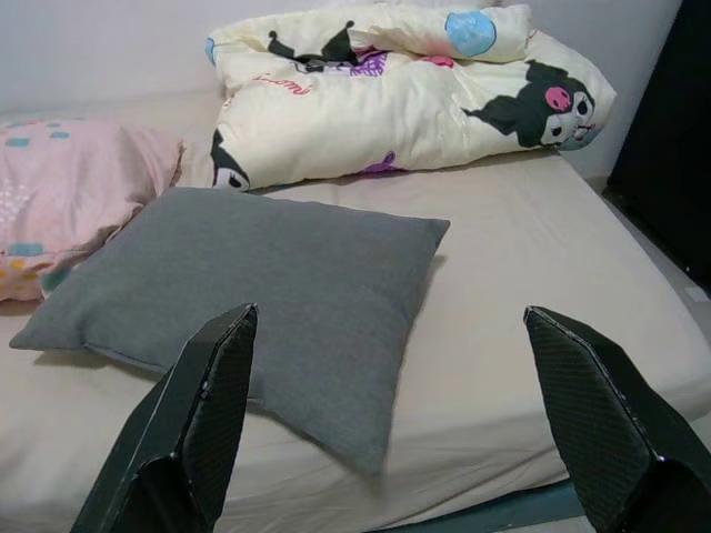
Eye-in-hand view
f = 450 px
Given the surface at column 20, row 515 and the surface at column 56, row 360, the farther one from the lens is the surface at column 56, row 360.
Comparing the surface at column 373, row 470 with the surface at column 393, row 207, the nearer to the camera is the surface at column 373, row 470.
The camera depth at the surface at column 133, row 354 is 44 cm.
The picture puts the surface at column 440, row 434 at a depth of 45 cm.
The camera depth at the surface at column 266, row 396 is 41 cm.
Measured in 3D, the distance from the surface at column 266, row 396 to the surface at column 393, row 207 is 39 cm.
